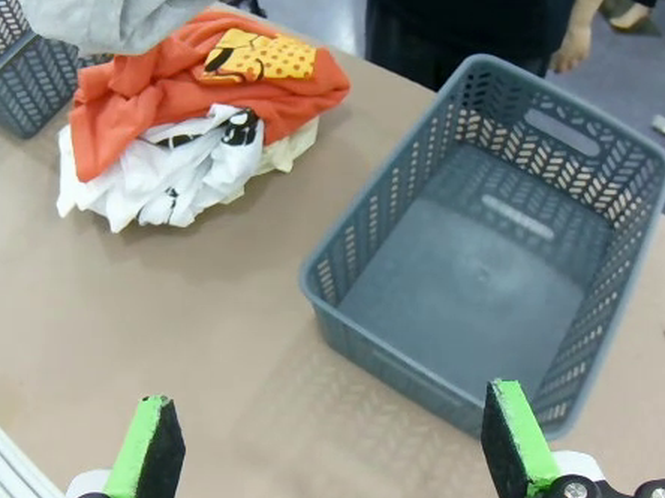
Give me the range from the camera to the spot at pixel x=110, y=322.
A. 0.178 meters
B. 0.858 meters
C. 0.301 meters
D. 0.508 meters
D
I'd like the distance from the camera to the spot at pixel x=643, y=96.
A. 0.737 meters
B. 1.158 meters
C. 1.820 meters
C
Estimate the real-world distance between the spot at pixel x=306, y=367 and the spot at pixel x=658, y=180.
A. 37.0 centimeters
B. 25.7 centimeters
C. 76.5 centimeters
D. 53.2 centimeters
A
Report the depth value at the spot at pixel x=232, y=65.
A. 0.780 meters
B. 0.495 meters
B
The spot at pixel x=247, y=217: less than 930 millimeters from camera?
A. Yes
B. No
A
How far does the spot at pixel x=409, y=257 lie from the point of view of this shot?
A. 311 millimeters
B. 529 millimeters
B
